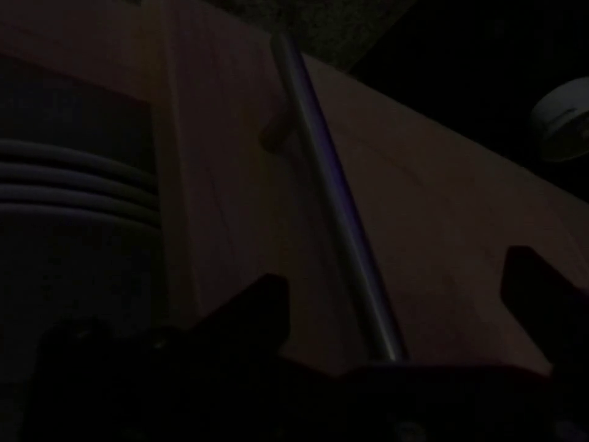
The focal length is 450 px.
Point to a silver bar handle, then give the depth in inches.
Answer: (328, 177), 6.3 inches
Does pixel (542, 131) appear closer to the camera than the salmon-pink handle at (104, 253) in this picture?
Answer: I can't find the salmon-pink handle in this picture.
